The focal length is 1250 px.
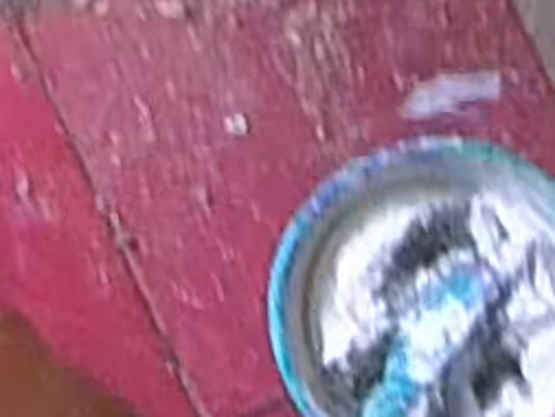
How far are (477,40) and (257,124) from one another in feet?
0.505

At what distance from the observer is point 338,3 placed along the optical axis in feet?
2.728

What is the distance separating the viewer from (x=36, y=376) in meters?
0.458

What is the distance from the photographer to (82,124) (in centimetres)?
82.3

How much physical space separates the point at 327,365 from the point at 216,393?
0.272ft

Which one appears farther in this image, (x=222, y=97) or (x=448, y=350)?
(x=222, y=97)

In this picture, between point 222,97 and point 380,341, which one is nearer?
point 380,341

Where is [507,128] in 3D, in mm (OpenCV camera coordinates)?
(151, -52, 820)

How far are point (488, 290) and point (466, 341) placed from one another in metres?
0.044

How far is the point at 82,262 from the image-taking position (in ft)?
2.674

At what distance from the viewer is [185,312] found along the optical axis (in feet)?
2.658

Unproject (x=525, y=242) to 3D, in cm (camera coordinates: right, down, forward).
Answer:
(15.4, 2.1, 77.2)

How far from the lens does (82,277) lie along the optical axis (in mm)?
813

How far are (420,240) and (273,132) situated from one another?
4.83 inches

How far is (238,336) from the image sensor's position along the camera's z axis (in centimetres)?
80.7

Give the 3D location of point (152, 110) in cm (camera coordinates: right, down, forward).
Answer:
(-8.1, -6.3, 82.6)

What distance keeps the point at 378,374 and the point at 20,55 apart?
30.7 centimetres

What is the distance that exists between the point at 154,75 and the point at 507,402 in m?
0.309

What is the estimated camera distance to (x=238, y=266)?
0.814 meters

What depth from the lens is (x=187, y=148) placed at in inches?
32.45

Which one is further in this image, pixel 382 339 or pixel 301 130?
pixel 301 130
